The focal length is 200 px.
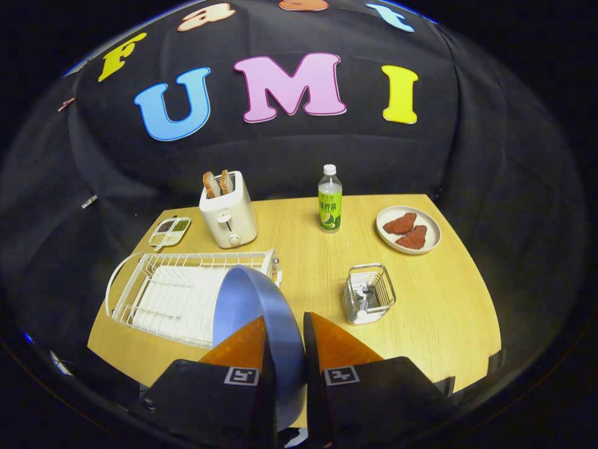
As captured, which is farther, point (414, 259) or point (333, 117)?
point (333, 117)

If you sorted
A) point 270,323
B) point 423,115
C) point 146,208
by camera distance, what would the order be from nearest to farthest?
1. point 270,323
2. point 423,115
3. point 146,208

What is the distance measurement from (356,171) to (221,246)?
1.907 feet

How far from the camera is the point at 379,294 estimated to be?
35.9 centimetres

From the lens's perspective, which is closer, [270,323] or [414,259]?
[270,323]

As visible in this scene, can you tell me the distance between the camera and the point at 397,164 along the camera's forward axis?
0.747m

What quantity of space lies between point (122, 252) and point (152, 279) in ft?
2.080

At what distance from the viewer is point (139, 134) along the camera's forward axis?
0.533m

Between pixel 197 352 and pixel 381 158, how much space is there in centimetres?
91.0

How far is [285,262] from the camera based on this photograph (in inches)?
19.76

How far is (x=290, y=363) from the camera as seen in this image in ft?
0.267

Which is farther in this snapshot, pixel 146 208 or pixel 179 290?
pixel 146 208

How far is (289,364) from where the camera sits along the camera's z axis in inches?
3.18

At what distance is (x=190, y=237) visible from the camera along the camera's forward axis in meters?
0.597

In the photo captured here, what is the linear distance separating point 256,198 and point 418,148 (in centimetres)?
72.5

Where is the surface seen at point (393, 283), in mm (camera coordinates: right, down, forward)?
(218, 152, 415)

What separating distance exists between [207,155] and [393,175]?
74.2 centimetres

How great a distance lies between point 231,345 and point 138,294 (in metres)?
0.545

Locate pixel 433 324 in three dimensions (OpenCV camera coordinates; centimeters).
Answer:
(28.4, 23.4, 30.6)

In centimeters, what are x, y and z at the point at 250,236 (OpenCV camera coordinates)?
(-13.2, 3.6, 54.9)

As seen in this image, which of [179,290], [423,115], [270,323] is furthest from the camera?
[423,115]

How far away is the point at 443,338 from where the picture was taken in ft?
0.884

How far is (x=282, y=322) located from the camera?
4.17 inches
